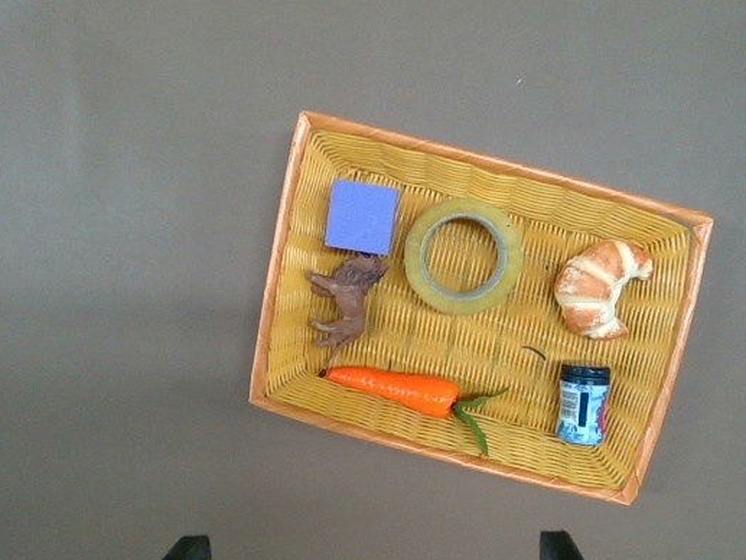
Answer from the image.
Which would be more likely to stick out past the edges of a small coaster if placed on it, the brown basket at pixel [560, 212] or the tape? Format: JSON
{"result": "the brown basket"}

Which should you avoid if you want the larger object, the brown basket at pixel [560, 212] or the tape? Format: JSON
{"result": "the tape"}

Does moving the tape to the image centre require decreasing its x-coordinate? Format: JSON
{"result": "yes"}

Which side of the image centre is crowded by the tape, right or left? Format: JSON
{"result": "right"}

